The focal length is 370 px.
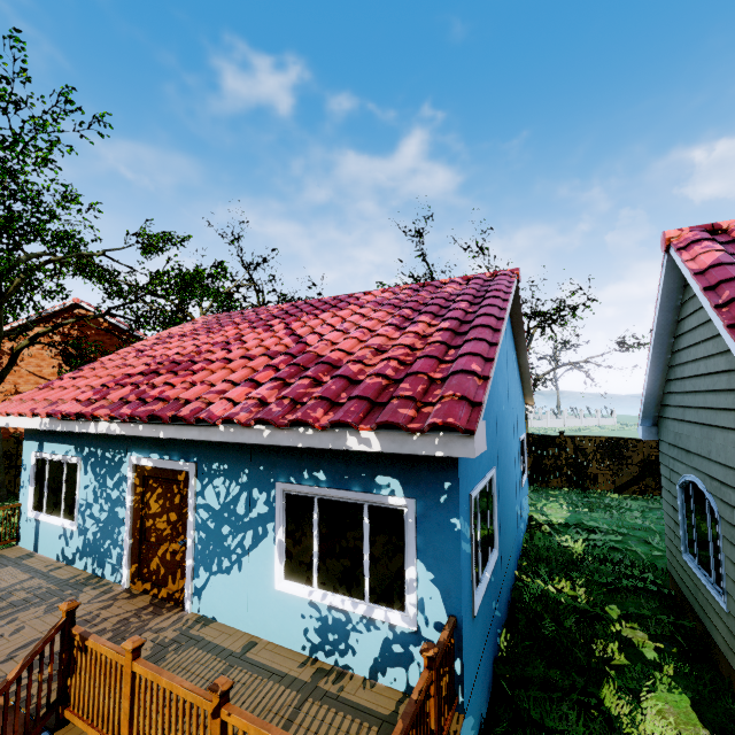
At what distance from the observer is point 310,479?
484 cm

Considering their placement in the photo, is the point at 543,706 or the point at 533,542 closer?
the point at 543,706

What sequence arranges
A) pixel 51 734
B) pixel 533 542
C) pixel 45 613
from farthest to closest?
pixel 533 542 > pixel 45 613 > pixel 51 734

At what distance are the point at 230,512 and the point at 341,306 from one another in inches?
210

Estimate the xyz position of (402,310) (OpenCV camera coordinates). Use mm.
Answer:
(683, -1109, 7168)

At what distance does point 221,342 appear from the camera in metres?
8.48

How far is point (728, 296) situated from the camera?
4.26 m

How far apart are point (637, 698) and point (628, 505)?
10475 millimetres

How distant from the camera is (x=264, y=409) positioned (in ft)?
15.2

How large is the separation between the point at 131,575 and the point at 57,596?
1.09 meters

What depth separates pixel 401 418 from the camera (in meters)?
3.65

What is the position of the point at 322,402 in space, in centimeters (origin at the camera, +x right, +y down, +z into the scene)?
(-55, 42, 443)

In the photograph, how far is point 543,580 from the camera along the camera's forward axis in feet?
26.6

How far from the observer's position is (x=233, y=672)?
172 inches

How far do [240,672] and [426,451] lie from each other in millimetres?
3607

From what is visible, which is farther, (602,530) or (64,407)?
(602,530)

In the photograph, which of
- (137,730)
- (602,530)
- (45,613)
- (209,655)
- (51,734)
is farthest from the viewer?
(602,530)

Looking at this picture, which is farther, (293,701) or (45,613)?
(45,613)

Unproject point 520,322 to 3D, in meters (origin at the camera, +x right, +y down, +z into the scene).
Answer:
(4.06, -1.20, 9.73)

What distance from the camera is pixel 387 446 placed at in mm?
3707

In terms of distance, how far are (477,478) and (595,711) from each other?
330 centimetres

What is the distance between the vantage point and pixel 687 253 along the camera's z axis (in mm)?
5305

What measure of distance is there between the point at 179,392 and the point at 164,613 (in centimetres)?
337
